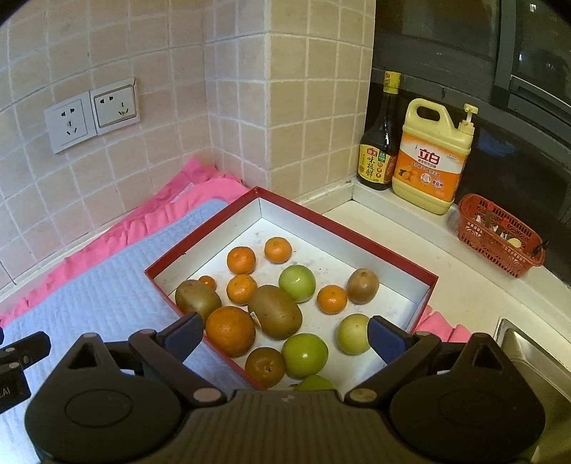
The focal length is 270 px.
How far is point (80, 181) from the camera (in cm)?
36.4
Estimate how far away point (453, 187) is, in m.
0.448
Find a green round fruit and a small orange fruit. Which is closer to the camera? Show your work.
Green round fruit: pixel (306, 353), depth ≈ 25.9 cm
Small orange fruit: pixel (332, 297), depth ≈ 32.1 cm
Compare the depths: 25.9 < 32.1
Closer to the camera: green round fruit
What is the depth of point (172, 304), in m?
0.279
